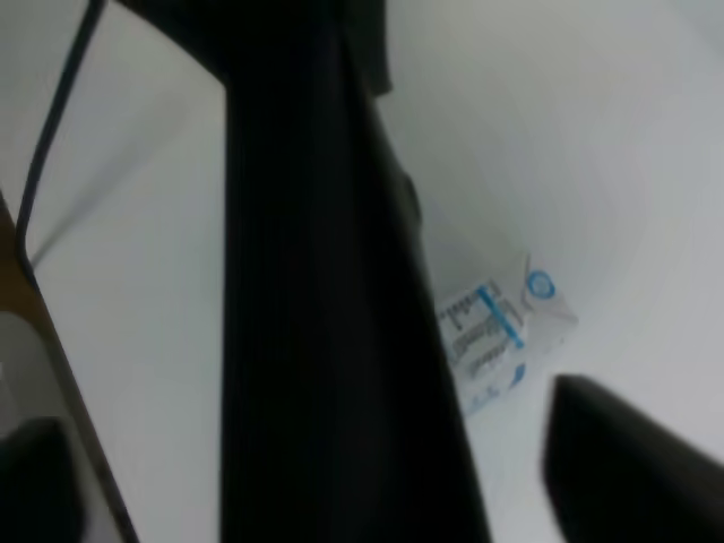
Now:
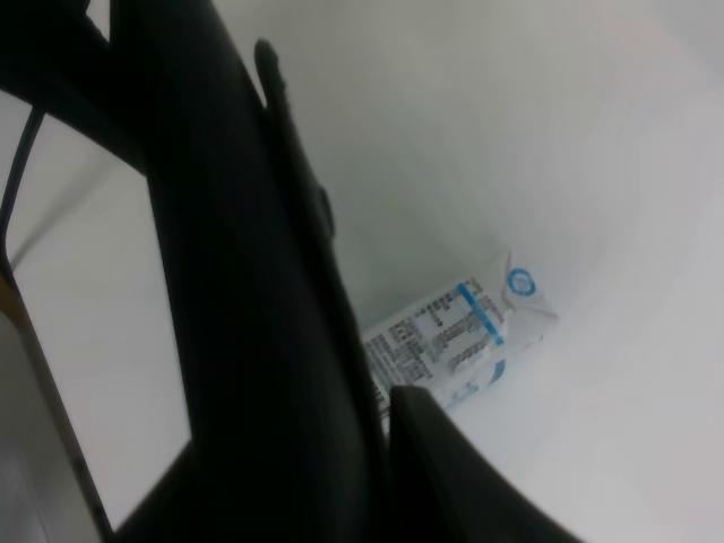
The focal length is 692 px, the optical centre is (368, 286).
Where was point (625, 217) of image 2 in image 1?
[644, 218]
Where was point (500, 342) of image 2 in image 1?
[520, 345]
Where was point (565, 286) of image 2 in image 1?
[584, 288]
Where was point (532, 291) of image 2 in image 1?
[551, 293]
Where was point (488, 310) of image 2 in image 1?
[507, 313]
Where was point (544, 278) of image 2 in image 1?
[562, 280]
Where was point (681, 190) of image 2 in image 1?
[701, 190]
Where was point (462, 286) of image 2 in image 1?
[481, 289]
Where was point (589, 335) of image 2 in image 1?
[610, 337]
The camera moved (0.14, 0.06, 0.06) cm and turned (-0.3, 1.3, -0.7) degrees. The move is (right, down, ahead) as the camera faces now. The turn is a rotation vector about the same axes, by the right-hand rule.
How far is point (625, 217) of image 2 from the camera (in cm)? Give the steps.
Match in image 1: (644, 218)
Lens distortion: small
Without the rotation = (644, 218) rotated by (0.3, -1.3, 0.7) degrees = (627, 218)
Shift in x = 627 - 625 = 2 px, too small to triangulate
Depth ≈ 37.9 cm
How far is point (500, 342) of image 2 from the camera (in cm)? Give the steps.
Match in image 1: (520, 345)
Lens distortion: small
Without the rotation = (520, 345) rotated by (0.3, -1.3, 0.7) degrees = (503, 343)
Shift in x = 503 - 500 = 3 px, too small to triangulate
Depth ≈ 29.3 cm
